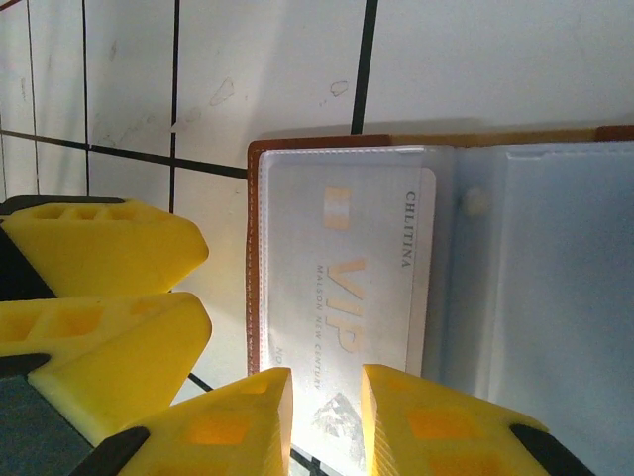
Input: How far does the TCP still need to travel forward to reach the level of the pale grey credit card @ (347, 213)?
Output: 0.027 m
Input: to point at the pale grey credit card @ (347, 213) how must the gripper move in left right and up down
Output: right 0.006 m, up 0.033 m
